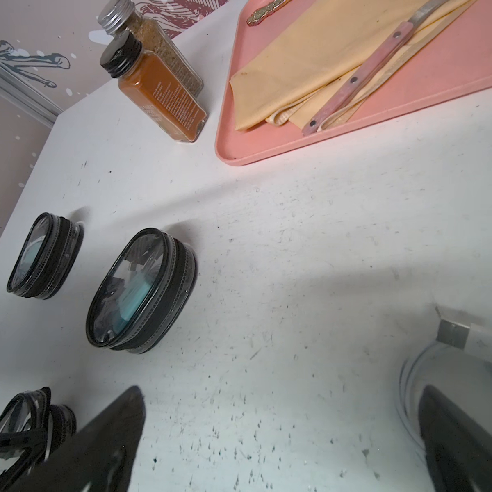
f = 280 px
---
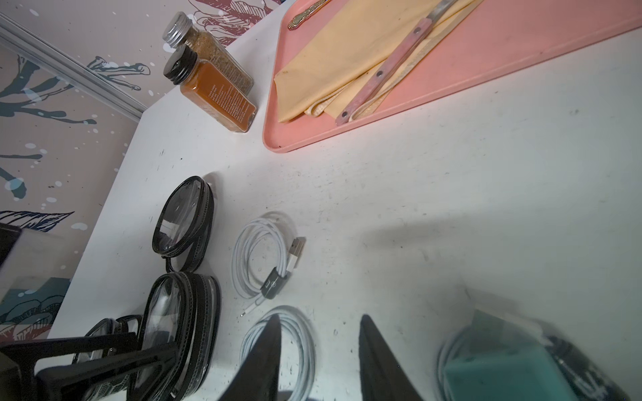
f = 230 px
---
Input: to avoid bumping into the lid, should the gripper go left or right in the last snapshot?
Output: right
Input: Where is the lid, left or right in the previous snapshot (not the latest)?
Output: left
